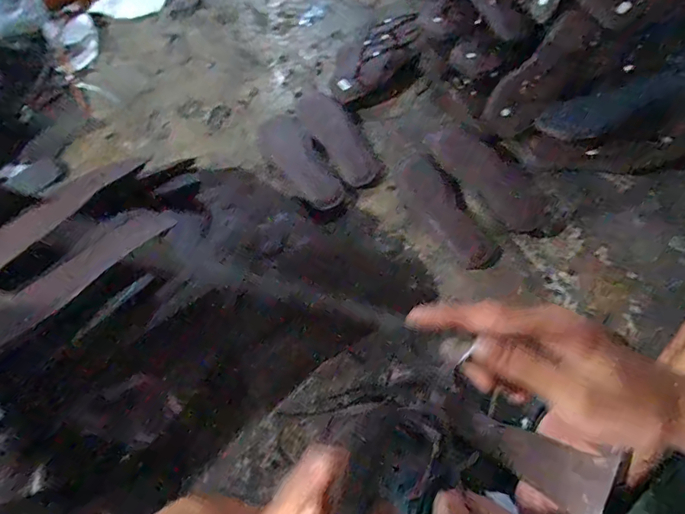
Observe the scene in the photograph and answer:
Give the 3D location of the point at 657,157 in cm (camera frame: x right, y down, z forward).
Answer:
(48.3, -15.3, 66.0)

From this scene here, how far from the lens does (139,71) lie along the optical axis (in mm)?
940

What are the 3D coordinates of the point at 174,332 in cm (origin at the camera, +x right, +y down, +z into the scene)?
(-24.4, 10.9, 62.4)

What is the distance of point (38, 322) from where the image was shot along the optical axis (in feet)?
1.783

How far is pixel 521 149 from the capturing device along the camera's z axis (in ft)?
2.467

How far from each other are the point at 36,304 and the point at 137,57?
656 millimetres

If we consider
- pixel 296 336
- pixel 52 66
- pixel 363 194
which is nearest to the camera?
pixel 296 336

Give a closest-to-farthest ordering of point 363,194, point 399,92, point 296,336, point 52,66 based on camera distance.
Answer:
point 296,336 → point 363,194 → point 399,92 → point 52,66

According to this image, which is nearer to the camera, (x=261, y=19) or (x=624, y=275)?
(x=624, y=275)

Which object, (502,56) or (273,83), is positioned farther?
(273,83)

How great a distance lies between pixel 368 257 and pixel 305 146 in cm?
25.7

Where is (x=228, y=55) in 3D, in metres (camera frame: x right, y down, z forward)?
(-0.248, -0.438, 0.936)

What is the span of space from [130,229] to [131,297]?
9.7cm

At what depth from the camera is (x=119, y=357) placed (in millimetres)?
589

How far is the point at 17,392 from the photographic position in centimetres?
52.4

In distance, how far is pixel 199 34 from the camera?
3.183ft

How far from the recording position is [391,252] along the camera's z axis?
709 millimetres

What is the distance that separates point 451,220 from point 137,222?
490mm

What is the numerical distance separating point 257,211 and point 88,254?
0.823ft

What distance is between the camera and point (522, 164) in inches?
29.87

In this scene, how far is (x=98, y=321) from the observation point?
0.579 m

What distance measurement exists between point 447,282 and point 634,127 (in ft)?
1.181

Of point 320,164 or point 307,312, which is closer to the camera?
point 307,312
